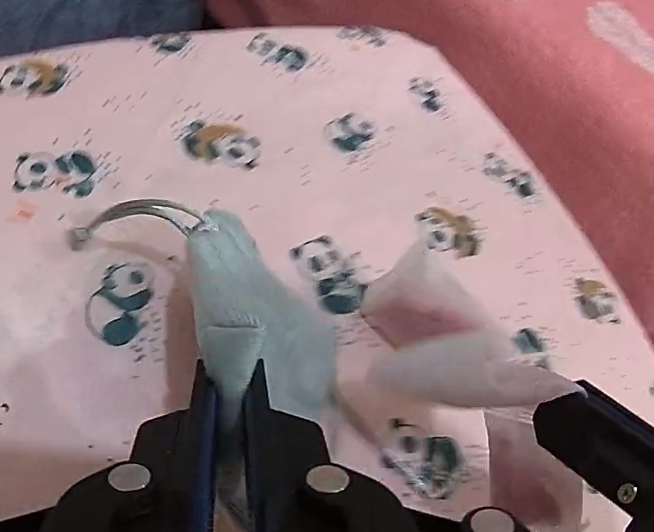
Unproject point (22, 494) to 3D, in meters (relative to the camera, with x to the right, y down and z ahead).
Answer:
(-0.089, 0.071, 0.131)

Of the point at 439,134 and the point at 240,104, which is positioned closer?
the point at 240,104

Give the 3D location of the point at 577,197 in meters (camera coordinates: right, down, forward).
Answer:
(0.205, -0.052, 0.395)

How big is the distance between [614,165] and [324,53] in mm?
239

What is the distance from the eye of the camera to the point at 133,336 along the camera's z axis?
170mm

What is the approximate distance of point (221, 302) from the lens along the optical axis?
139 millimetres

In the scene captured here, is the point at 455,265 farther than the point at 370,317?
Yes

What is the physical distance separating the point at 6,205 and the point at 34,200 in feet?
0.037

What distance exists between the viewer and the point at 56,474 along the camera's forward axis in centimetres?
13.8

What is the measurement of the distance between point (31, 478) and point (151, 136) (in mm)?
151

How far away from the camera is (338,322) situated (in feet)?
0.669

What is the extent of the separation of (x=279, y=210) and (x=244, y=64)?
0.328 feet

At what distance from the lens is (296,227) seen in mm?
221

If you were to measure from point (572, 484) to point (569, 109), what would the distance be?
0.969 feet

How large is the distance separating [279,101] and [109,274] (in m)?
0.132

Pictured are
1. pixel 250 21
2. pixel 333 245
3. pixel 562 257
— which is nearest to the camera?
pixel 333 245

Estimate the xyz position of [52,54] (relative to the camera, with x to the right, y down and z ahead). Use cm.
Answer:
(-13.6, -10.7, 22.6)

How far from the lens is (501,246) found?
26.1 cm

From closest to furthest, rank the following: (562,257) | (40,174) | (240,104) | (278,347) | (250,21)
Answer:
1. (278,347)
2. (40,174)
3. (240,104)
4. (562,257)
5. (250,21)

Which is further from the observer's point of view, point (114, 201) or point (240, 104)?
point (240, 104)

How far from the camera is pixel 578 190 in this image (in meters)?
0.391

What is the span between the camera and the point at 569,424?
132mm

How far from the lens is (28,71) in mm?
216
